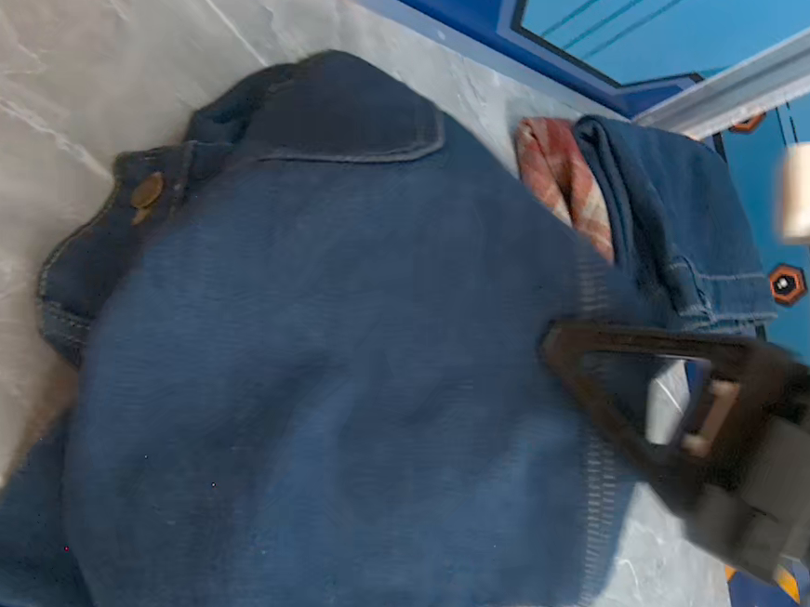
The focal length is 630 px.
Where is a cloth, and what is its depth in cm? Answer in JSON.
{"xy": [320, 497], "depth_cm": 22.0}
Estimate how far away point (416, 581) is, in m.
0.227
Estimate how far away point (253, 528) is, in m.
0.209
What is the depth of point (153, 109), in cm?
31.2
